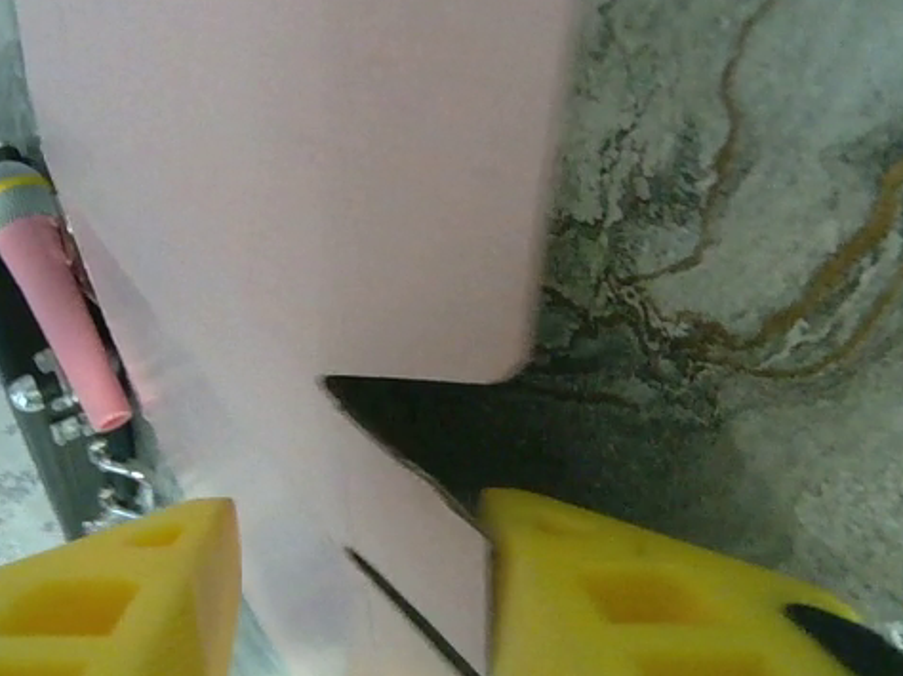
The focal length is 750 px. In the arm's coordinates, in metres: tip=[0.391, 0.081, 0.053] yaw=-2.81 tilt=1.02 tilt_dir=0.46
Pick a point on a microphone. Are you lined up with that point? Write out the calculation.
Microphone: at (12, 212)
Going straight down, the gripper lands at: (570, 413)
Gap right in the picture ≈ -0.375 m
Gap up in the picture ≈ -0.126 m, after correcting for the viewing angle (in raw pixels, the point is above the landing spot)
Picture right, in the arm's axes = (cos(yaw), sin(yaw)) = (cos(-2.81), sin(-2.81)) = (-0.946, -0.326)
Picture up, in the arm's axes = (-sin(yaw), cos(yaw)) = (0.326, -0.946)
Move = gap right × picture right + gap up × picture up = -0.375 × (-0.946, -0.326) + (-0.126) × (0.326, -0.946) = (0.314, 0.241) m
Target = tip + move = (0.391, 0.081) + (0.314, 0.241) = (0.705, 0.322) m
Length of the move = √(0.314² + 0.241²) = 0.396 m
Lined up (within 0.02 m)? 0.396 ≥ 0.02, so no
